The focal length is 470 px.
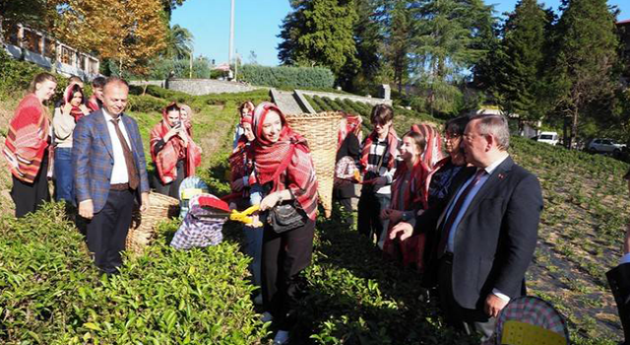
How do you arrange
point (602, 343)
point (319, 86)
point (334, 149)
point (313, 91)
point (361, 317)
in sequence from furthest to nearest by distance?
point (319, 86)
point (313, 91)
point (334, 149)
point (602, 343)
point (361, 317)

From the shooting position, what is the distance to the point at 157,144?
5.67 m

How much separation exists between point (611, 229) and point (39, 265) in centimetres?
943

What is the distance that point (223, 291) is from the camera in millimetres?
2859

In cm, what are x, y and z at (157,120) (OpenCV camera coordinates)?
(-567, -187, 1698)

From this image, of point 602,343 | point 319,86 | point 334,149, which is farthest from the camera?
point 319,86

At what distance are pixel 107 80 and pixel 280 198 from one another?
193 centimetres

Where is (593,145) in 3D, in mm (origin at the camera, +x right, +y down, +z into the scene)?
(21001, -2044, 35531)

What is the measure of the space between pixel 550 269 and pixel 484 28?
49.8 meters

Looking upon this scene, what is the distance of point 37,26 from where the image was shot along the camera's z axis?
19.0 m

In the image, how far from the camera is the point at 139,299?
251cm

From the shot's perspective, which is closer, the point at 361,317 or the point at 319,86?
the point at 361,317

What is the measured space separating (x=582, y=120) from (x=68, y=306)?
127ft

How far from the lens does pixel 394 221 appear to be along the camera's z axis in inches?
141

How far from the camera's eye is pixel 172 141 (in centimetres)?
571

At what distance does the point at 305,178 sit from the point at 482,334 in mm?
1518

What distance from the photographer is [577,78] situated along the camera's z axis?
3278cm

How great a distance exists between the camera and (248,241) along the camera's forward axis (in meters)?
4.35

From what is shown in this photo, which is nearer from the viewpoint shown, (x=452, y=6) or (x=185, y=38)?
(x=452, y=6)

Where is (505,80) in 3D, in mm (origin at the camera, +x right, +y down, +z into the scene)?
(15486, -7483, 38250)

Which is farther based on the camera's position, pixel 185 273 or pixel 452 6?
pixel 452 6

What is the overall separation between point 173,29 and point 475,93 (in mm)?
45110

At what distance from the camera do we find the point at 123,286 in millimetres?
2609
